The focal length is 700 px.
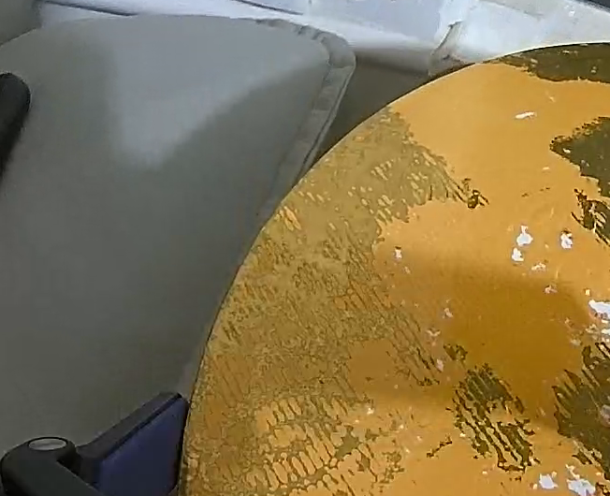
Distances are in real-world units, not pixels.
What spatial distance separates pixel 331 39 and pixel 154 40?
0.11 meters

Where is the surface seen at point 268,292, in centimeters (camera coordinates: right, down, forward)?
(-0.8, 0.9, 14.4)

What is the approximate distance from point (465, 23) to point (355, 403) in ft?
1.31

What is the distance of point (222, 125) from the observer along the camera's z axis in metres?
0.36

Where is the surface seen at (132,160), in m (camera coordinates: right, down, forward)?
(-0.089, -0.043, 0.346)

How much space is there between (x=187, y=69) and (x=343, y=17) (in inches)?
5.09

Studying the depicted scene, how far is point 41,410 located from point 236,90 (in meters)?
0.20

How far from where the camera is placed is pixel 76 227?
322mm

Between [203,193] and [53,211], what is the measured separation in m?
0.08

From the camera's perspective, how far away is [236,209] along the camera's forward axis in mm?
334

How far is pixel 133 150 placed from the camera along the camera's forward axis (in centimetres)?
35.0

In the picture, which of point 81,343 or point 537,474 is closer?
point 537,474

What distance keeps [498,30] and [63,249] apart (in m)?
0.34

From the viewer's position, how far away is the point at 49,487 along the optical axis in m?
0.09

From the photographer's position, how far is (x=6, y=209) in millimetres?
328

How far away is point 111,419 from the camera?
0.914 ft

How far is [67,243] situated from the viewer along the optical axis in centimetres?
31.9

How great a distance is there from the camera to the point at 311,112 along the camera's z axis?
0.37 meters

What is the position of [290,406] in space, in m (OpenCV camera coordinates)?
(-0.003, 0.031, 0.133)
